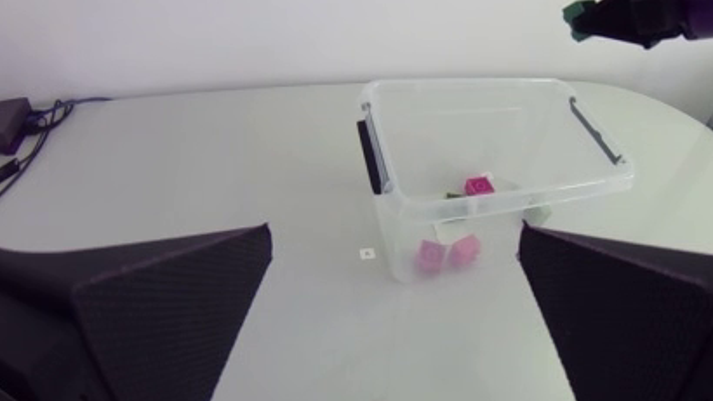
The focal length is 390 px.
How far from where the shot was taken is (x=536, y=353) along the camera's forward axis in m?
0.405

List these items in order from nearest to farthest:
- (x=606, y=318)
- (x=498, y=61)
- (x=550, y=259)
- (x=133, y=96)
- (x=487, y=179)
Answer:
(x=606, y=318) → (x=550, y=259) → (x=487, y=179) → (x=133, y=96) → (x=498, y=61)

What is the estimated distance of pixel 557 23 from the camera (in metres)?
0.692

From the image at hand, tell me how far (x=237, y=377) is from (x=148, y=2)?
59.5cm

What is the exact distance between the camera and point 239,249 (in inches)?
3.68

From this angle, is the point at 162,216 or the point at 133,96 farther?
the point at 133,96

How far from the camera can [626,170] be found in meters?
0.364

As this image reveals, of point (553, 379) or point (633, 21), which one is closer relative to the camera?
point (633, 21)

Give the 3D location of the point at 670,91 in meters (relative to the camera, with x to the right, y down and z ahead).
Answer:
(0.969, -0.299, 0.901)

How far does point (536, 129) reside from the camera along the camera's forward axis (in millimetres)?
510

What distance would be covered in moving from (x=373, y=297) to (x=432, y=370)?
0.111m

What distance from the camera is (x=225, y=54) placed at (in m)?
0.659

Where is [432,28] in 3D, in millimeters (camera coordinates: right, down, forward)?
(140, -321, 678)

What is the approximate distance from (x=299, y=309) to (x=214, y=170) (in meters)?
0.260

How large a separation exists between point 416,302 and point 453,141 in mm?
215

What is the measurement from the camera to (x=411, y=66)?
0.739 m

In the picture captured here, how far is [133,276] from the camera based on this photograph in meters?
0.057

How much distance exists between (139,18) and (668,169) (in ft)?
3.460

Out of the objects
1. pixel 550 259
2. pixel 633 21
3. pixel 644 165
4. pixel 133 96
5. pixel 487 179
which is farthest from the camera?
pixel 133 96

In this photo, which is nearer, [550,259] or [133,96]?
[550,259]

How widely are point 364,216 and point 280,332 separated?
19.6 cm

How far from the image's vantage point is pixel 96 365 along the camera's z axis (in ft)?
0.154

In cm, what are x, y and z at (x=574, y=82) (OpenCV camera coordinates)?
(51.5, -26.6, 79.8)
